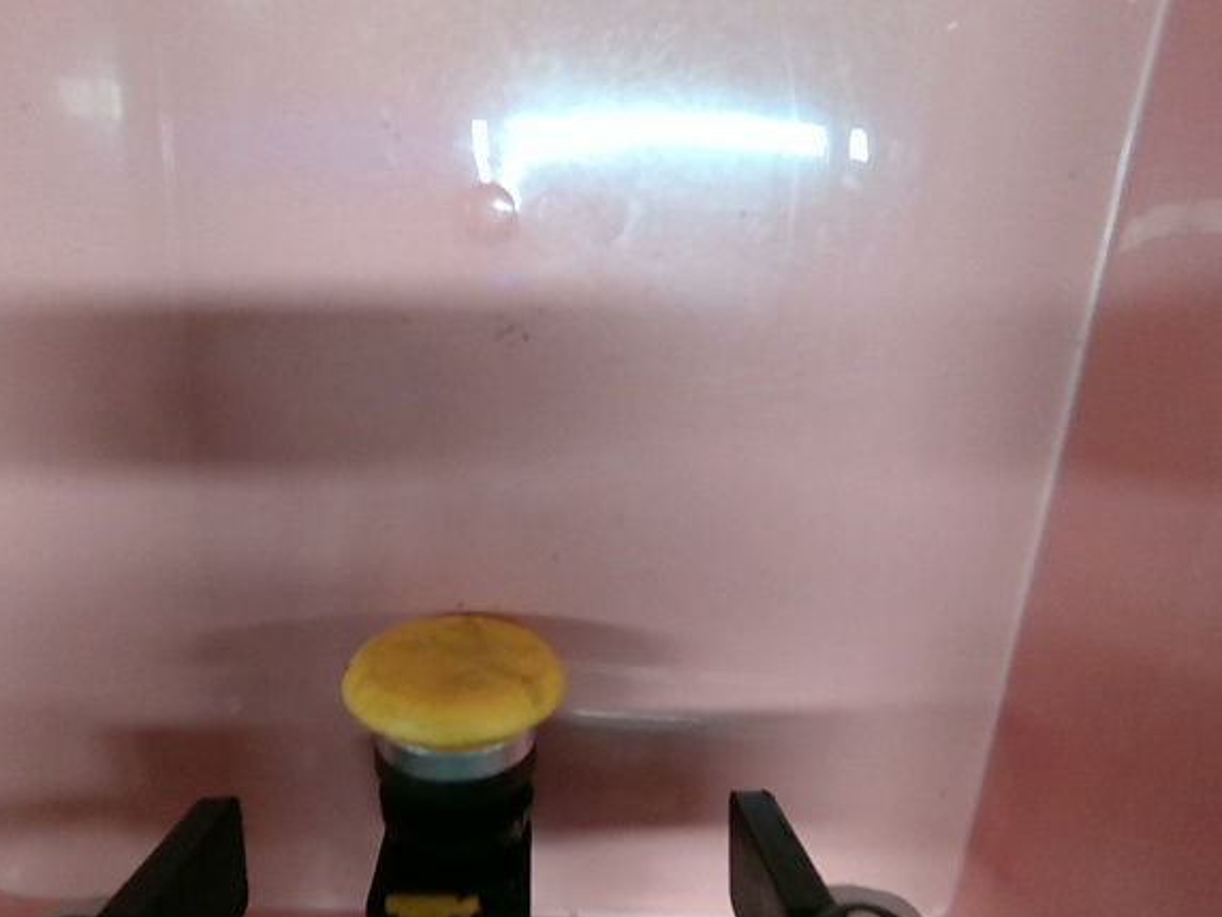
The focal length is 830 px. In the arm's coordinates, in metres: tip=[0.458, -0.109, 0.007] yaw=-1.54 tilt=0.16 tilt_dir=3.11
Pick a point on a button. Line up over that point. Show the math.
Button: at (451, 824)
Spot straight below the gripper: (488, 817)
Error right in the image ≈ -0.005 m
Error up in the image ≈ 0.013 m
Image right, in the arm's axes = (cos(yaw), sin(yaw)) = (cos(-1.54), sin(-1.54)) = (0.031, -1.000)
Image up, in the arm's axes = (-sin(yaw), cos(yaw)) = (1.000, 0.031)
Move = error right × image right + error up × image up = -0.005 × (0.031, -1.000) + 0.013 × (1.000, 0.031) = (0.013, 0.005) m
New position = tip + move = (0.458, -0.109) + (0.013, 0.005) = (0.471, -0.104) m
Distance to move = √(0.013² + 0.005²) = 0.014 m
Lined up before moving (within 0.02 m)? 0.014 < 0.02, so yes
